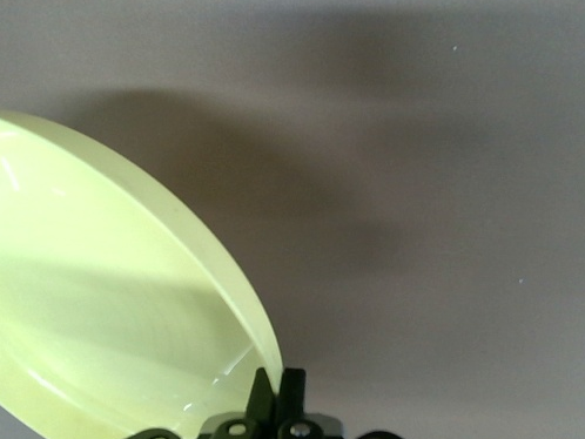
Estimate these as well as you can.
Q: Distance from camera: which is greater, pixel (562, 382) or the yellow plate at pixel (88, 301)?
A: Pixel (562, 382) is further away.
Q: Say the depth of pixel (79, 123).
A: 9.2 inches or so.
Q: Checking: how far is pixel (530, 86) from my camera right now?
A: 7.9 inches, roughly.
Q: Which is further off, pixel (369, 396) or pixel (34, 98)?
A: The farther one is pixel (369, 396).
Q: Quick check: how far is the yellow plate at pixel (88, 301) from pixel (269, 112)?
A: Around 4.5 inches.
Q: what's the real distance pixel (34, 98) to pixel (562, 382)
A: Somewhere around 13.4 inches.
